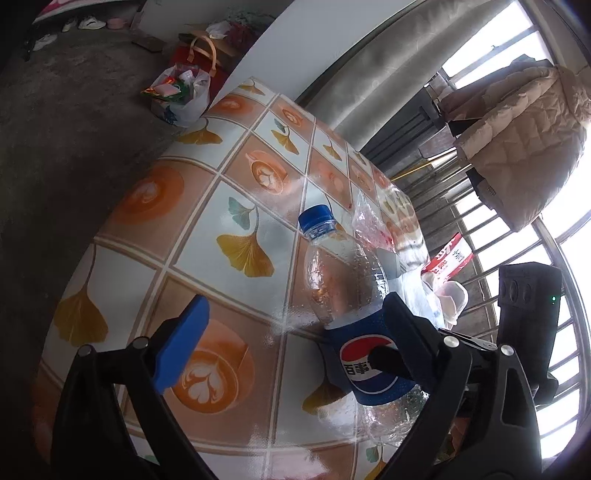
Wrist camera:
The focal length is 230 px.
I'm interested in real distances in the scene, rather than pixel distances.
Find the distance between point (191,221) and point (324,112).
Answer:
76.4cm
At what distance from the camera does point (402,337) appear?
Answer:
8.4cm
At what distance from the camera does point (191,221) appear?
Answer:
14.9cm
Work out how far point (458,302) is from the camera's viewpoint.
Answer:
32.8cm
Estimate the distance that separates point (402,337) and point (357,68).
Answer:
84.8cm
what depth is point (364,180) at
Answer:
46.3cm
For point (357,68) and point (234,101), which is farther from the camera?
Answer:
Point (357,68)
